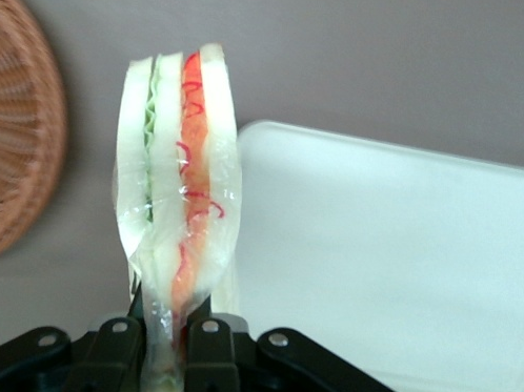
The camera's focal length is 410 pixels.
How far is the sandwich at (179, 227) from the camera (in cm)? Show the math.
Real size ≈ 4.1 cm
Edges: (118, 227), (239, 227)
Size in the image = 239 − 118 = 121 px
Depth = focal length × real size ÷ size in the image = 410 × 4.1 ÷ 121 = 13.9 cm
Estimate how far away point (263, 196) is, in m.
0.407
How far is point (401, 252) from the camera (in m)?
0.417
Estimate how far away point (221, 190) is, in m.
0.139
